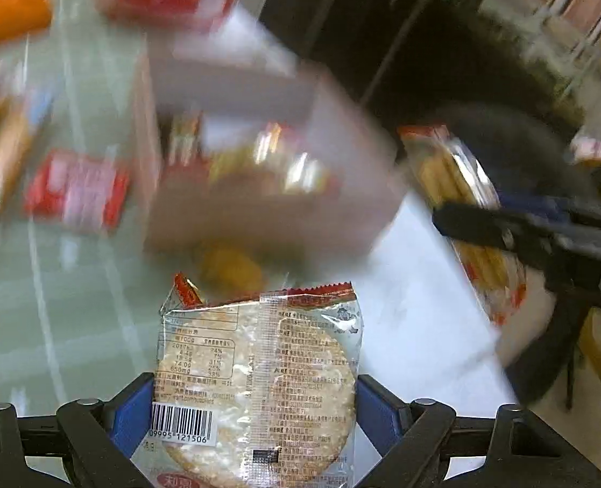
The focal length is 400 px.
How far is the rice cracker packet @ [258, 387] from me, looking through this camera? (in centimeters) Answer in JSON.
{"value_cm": 12.4}
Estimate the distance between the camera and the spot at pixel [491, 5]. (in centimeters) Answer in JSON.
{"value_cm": 184.3}
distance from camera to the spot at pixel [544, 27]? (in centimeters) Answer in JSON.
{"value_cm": 176.0}
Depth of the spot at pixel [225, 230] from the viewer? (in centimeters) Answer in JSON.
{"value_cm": 27.7}
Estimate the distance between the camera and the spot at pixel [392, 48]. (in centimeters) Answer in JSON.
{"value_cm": 224.1}
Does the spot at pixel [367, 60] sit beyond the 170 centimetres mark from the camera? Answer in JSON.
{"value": true}
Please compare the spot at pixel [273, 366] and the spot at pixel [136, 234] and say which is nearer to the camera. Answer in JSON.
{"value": "spot at pixel [273, 366]"}
